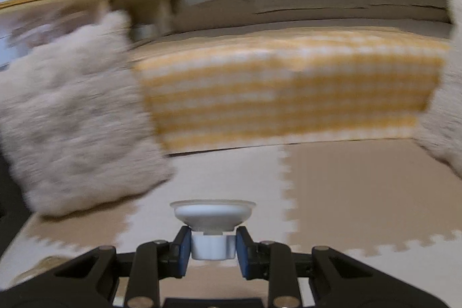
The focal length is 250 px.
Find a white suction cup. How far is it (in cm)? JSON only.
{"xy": [210, 218], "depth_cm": 12.4}
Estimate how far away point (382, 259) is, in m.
0.257
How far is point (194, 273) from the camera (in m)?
0.321
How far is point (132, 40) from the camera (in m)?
1.242
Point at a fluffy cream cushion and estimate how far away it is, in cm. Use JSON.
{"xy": [77, 141], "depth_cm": 41.1}
